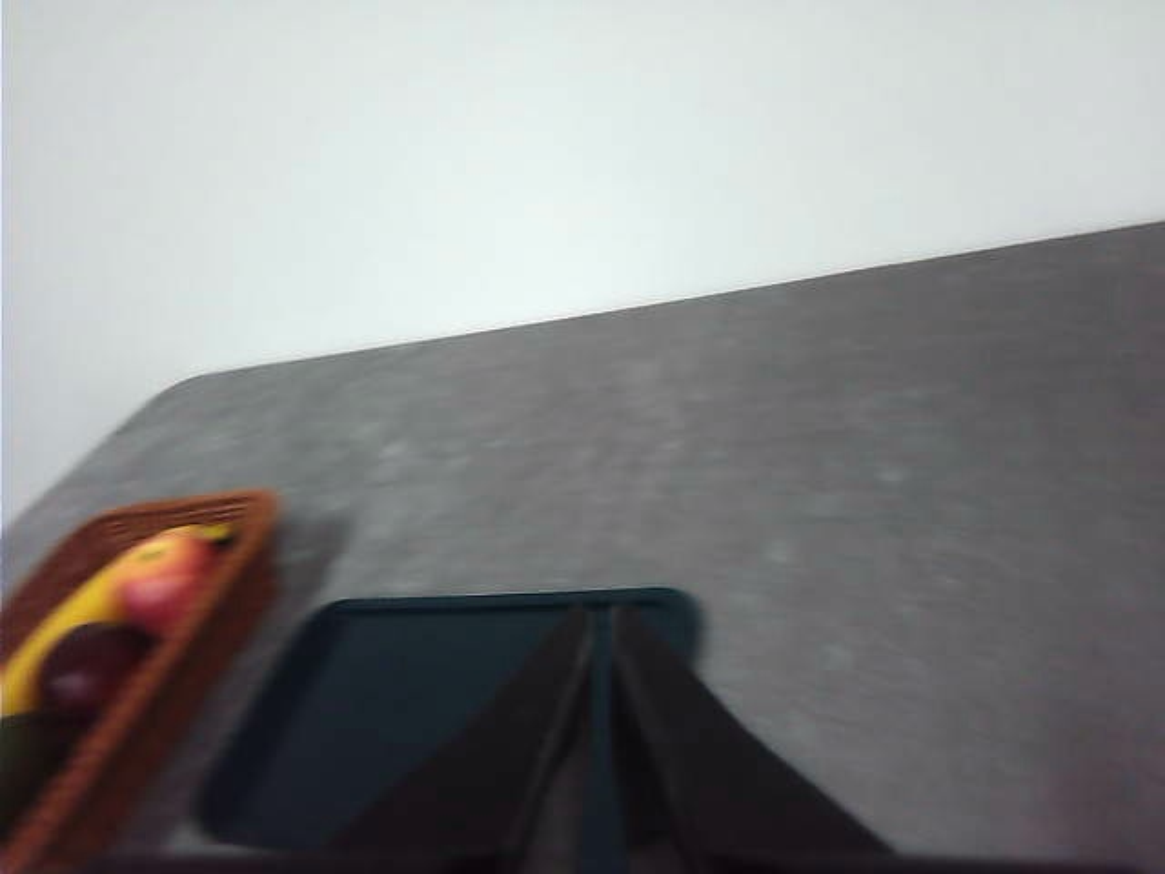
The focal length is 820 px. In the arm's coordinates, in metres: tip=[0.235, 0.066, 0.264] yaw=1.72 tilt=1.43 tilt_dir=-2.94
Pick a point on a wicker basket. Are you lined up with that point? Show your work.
Wicker basket: at (79, 811)
Going straight down, the gripper lands: below the image
Gap right in the image: about -0.351 m
Gap up in the image: about 0.176 m
Image right, in the arm's axes = (cos(yaw), sin(yaw)) = (cos(1.72), sin(1.72)) = (-0.149, 0.989)
Image up, in the arm's axes = (-sin(yaw), cos(yaw)) = (-0.989, -0.149)
Move = gap right * image right + gap up * image up = -0.351 * (-0.149, 0.989) + 0.176 * (-0.989, -0.149) = (-0.122, -0.373) m
New position = tip + move = (0.235, 0.066) + (-0.122, -0.373) = (0.113, -0.307) m
Distance to move = sqrt((-0.122)^2 + (-0.373)^2) = 0.392 m
Lined up (within 0.02 m)? 0.392 >= 0.02, so no
